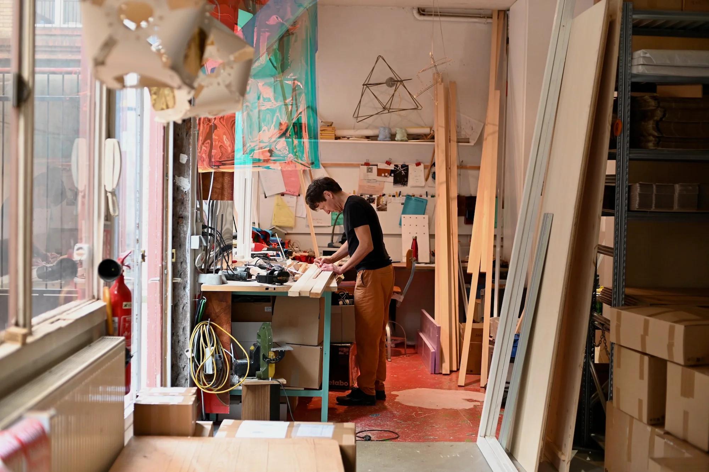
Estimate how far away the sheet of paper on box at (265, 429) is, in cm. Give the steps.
Endpoints: (238, 428), (287, 430)
True size ≈ 17.9 cm
Size in the image = √((287 − 238)² + (430 − 428)²) = 49 px
Focal length ≈ 610 px
Depth = focal length × true size / size in the image = 610 × 17.9 / 49 = 222.8 cm
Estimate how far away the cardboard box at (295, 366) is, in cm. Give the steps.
Endpoints: (275, 366), (322, 366)
True size ≈ 29.3 cm
Size in the image = 322 − 275 = 47 px
Depth = focal length × true size / size in the image = 610 × 29.3 / 47 = 380.3 cm
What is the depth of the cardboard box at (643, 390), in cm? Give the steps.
Endpoints: (639, 352), (639, 420)
True size ≈ 31.4 cm
Size in the image = 420 − 352 = 68 px
Depth = focal length × true size / size in the image = 610 × 31.4 / 68 = 281.7 cm
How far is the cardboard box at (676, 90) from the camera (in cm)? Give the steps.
Endpoints: (656, 90), (702, 90)
True size ≈ 28.5 cm
Size in the image = 702 − 656 = 46 px
Depth = focal length × true size / size in the image = 610 × 28.5 / 46 = 377.9 cm
